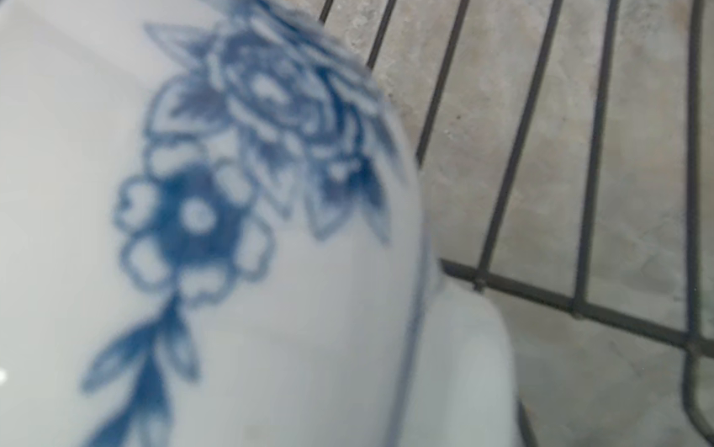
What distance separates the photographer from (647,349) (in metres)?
0.154

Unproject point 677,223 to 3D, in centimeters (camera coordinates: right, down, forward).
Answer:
(6.9, -0.2, 16.2)

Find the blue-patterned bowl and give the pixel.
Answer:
(108,300)

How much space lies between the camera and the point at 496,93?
17.4 cm

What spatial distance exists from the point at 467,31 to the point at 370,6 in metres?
0.030

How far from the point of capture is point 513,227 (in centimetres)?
16.1

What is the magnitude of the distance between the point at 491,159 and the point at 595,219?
0.026 metres

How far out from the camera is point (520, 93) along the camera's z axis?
173 millimetres

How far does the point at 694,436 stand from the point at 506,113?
7.6 cm

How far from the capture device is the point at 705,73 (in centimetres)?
17.4

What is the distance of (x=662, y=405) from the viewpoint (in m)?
0.150

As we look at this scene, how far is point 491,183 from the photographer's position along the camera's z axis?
16.5cm

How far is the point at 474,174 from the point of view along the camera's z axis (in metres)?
0.166

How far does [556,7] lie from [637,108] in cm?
3.5

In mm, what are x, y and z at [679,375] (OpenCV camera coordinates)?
(63, 28, 152)
